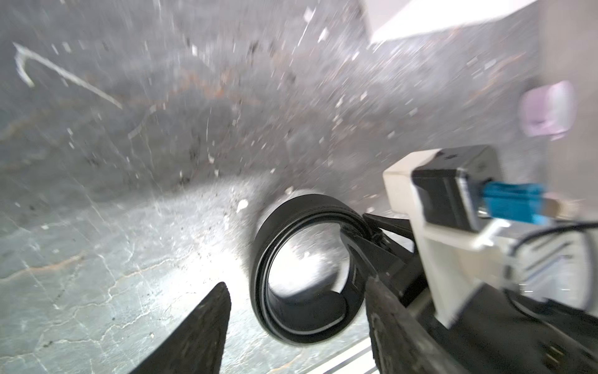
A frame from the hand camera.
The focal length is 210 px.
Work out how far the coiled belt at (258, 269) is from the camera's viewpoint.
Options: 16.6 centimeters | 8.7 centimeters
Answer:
16.6 centimeters
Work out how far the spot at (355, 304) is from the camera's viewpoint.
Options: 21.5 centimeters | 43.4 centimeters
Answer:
21.5 centimeters
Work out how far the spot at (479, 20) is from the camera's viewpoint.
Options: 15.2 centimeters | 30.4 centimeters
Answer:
30.4 centimeters
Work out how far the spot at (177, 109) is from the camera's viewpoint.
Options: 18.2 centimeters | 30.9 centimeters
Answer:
18.2 centimeters
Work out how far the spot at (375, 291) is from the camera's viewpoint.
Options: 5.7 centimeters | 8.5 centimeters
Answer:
8.5 centimeters
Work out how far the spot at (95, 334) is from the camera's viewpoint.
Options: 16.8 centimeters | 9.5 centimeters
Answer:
16.8 centimeters
